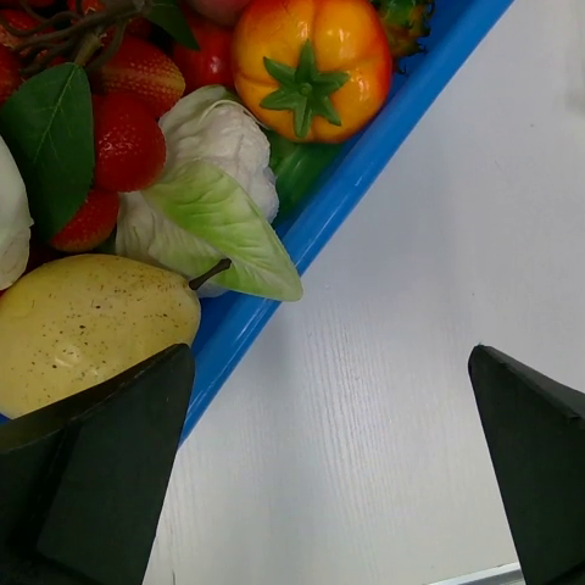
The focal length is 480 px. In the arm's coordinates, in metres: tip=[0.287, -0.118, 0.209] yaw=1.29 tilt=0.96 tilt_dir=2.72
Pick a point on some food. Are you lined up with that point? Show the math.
Food: at (88, 316)
Spot straight below the gripper: (282, 345)
Offset right in the image ≈ -0.087 m
Offset up in the image ≈ 0.013 m
Image right, in the arm's axes = (cos(yaw), sin(yaw)) = (cos(1.29), sin(1.29)) = (0.277, 0.961)
Image up, in the arm's axes = (-sin(yaw), cos(yaw)) = (-0.961, 0.277)
Move = offset right × image right + offset up × image up = -0.087 × (0.277, 0.961) + 0.013 × (-0.961, 0.277) = (-0.037, -0.080) m
New position = tip + move = (0.287, -0.118) + (-0.037, -0.080) = (0.250, -0.198) m
Length of the move = √((-0.037)² + (-0.080)²) = 0.088 m
Lined up (within 0.02 m)? 0.088 ≥ 0.02, so no
